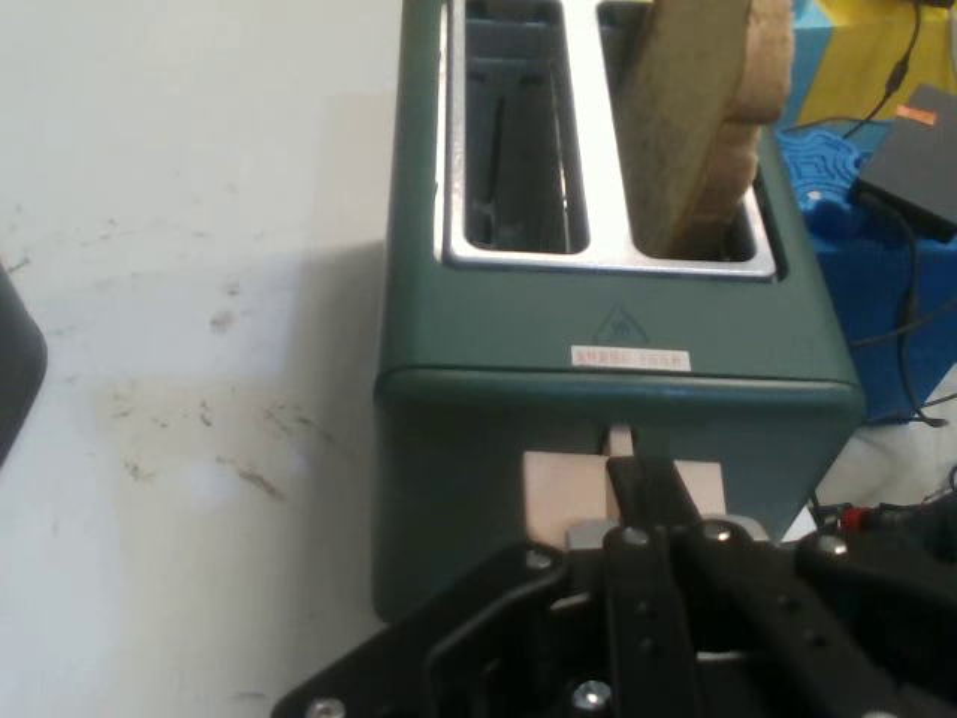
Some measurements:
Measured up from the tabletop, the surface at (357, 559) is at 0.0 cm.
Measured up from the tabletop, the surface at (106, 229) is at 0.0 cm.
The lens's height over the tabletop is 32.9 cm.
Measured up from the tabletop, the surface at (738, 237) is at 14.9 cm.
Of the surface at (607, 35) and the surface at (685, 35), the surface at (607, 35) is lower.
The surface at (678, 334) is 15.4 cm above the tabletop.
